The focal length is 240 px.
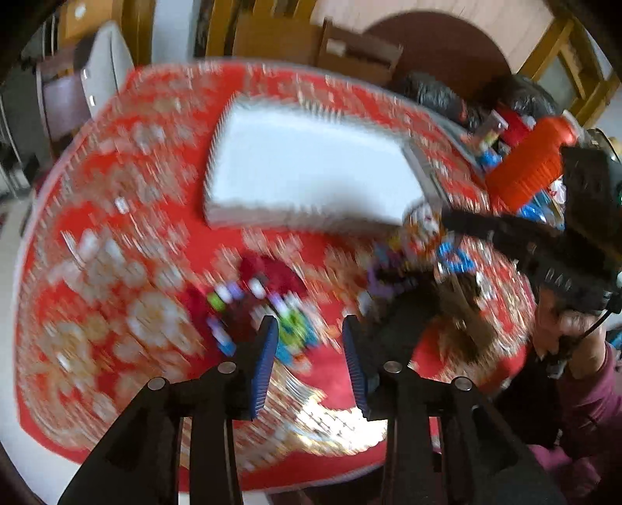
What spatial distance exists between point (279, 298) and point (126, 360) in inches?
5.86

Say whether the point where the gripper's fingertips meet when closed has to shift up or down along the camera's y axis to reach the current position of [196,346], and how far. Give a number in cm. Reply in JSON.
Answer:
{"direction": "down", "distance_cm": 3.5}

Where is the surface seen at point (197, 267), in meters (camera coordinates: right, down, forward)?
(-0.105, 0.006, 0.202)

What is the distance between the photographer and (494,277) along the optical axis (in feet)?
1.099

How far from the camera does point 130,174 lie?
8.72 inches

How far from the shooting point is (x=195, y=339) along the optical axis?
17.4cm

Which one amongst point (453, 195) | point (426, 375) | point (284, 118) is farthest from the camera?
point (453, 195)

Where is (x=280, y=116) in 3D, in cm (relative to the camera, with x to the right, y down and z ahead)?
(-5.0, -23.3, 33.3)

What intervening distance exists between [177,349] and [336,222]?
0.190 metres

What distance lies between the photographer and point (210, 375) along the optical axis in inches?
2.90

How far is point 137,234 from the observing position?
7.70 inches

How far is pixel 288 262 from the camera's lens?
23.3cm

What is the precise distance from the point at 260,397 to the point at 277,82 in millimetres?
581

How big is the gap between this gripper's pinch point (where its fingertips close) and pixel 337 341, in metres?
0.091

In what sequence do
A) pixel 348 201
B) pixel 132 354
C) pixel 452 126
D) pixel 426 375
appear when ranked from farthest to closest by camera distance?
pixel 452 126 > pixel 348 201 > pixel 426 375 > pixel 132 354

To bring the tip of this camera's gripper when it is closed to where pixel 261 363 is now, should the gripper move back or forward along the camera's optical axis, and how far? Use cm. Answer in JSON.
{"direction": "back", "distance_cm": 4.8}

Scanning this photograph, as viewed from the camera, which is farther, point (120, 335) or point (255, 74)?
point (255, 74)

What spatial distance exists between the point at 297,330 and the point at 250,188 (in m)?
0.165

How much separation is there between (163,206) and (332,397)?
0.255 metres

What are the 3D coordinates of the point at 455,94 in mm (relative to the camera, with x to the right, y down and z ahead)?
(666, -772, 758)

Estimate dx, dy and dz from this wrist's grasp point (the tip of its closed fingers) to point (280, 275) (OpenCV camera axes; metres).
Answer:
(-0.027, -0.022, 0.078)

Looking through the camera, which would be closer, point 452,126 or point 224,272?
point 224,272

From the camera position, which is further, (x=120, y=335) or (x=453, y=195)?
(x=453, y=195)

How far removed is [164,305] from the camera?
0.581 feet

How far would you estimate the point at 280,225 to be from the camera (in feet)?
0.770

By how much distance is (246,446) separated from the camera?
0.472ft

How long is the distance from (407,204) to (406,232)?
182 millimetres
